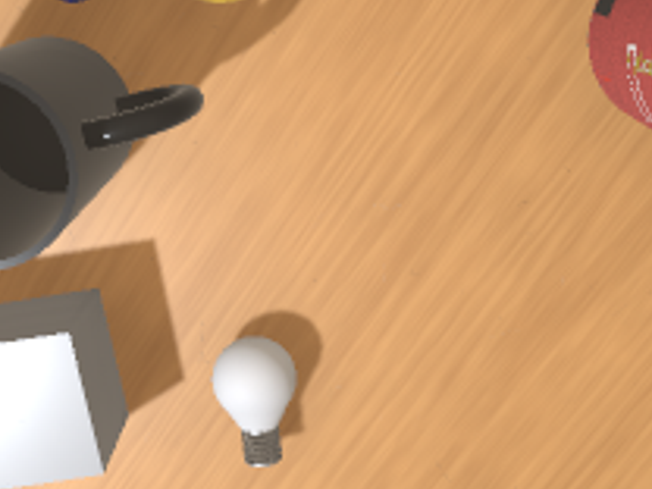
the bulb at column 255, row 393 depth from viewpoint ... 19 in.
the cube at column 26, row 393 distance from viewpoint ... 18 in.
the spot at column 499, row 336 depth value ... 20 in.
